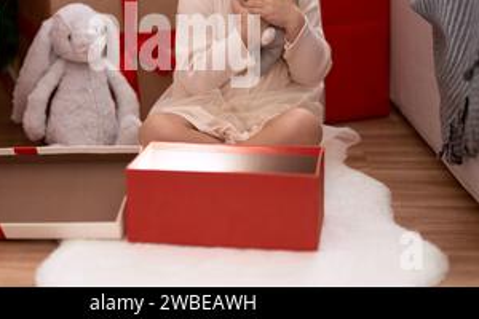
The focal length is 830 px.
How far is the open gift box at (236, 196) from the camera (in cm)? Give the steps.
Edge pixels: (125, 194), (323, 199)
True size ≈ 30.4 cm
Size in the image = √((323 − 125)² + (199 − 194)²) = 198 px
Distance from the camera = focal length × true size / size in the image = 830 × 30.4 / 198 = 127.4 cm
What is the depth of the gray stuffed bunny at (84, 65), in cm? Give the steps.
Edge pixels: (76, 3), (76, 145)
True size ≈ 31.1 cm
Size in the image = 145 − 3 = 142 px
Distance from the camera = focal length × true size / size in the image = 830 × 31.1 / 142 = 181.8 cm
